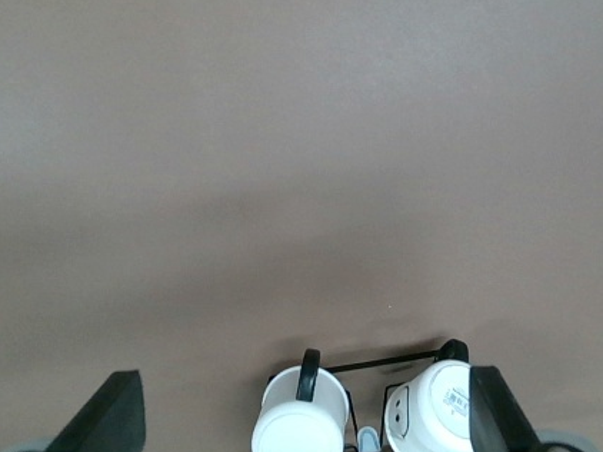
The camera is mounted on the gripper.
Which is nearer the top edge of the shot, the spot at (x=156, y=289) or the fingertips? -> The spot at (x=156, y=289) is nearer the top of the shot than the fingertips.
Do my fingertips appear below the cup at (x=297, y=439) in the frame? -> No.
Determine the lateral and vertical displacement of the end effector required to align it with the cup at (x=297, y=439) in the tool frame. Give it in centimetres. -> It's 2.9 centimetres left and 22.9 centimetres down in the gripper's frame.
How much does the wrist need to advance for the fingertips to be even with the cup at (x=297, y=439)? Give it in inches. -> About 13.1 inches.
